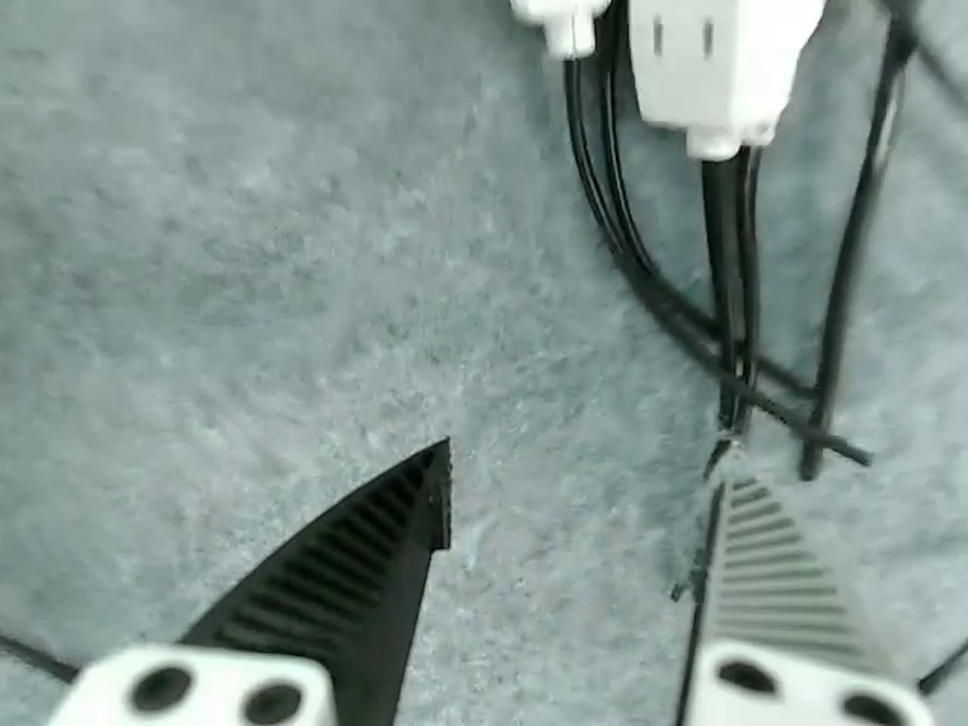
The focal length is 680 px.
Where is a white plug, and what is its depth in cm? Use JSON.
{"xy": [714, 61], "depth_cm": 12.6}
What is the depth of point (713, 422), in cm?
18.5
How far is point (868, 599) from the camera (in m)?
0.205
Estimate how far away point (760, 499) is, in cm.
10.6
